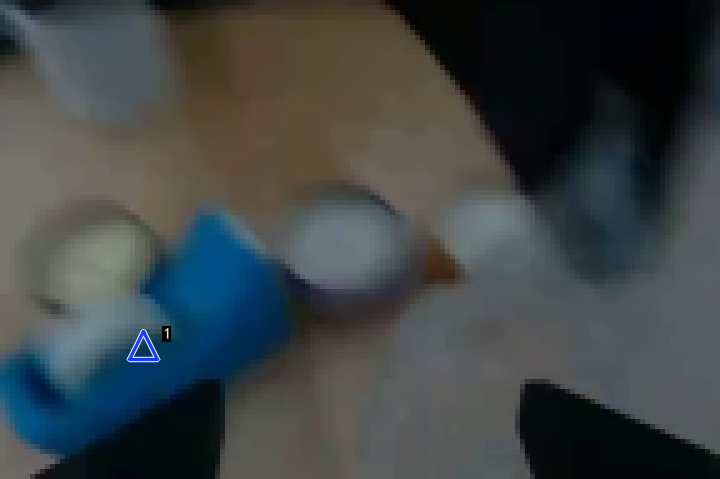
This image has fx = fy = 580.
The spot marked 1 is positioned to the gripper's left.
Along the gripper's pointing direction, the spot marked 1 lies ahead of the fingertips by 12.0 centimeters.
